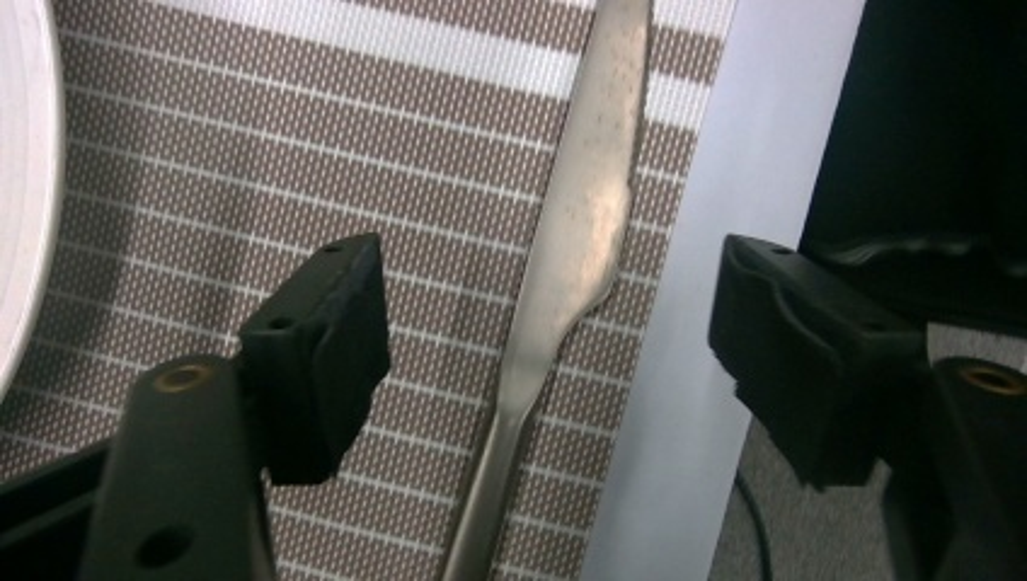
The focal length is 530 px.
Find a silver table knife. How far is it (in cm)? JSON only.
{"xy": [587, 206], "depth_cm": 12.6}
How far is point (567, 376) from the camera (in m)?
0.13
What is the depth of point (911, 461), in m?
0.07
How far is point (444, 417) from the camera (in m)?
0.13
